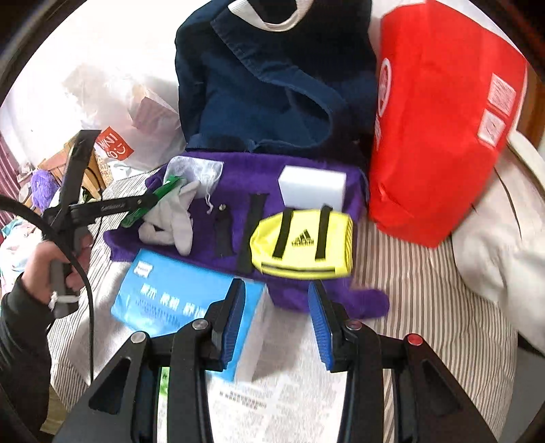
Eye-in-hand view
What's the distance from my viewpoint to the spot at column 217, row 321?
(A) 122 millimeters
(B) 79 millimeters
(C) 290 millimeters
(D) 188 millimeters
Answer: B
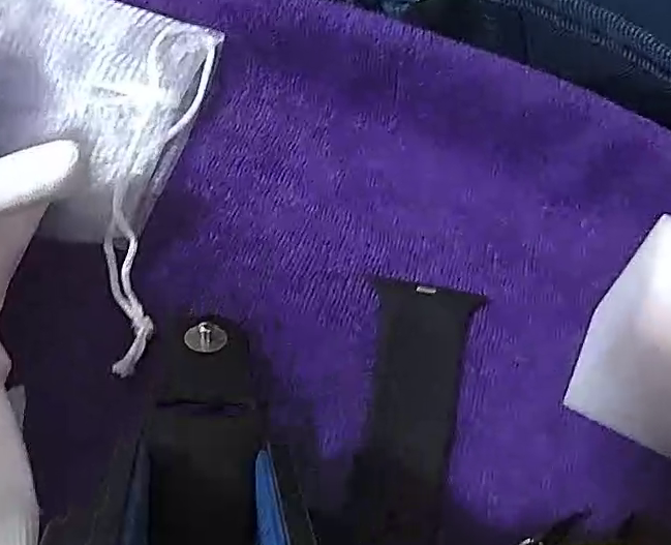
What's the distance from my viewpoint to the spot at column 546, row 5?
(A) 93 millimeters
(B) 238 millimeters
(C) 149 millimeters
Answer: C
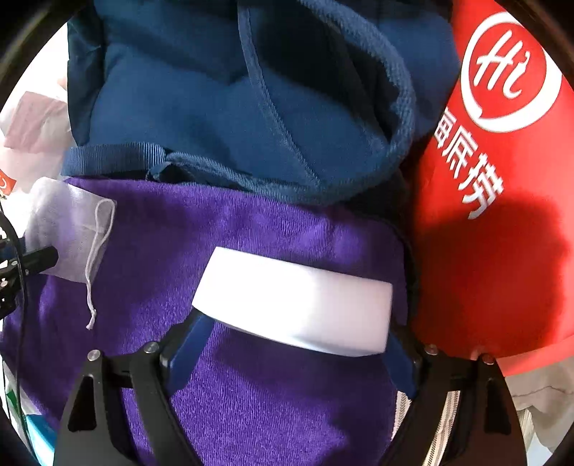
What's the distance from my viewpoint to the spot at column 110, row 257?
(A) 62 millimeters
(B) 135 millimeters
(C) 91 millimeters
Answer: B
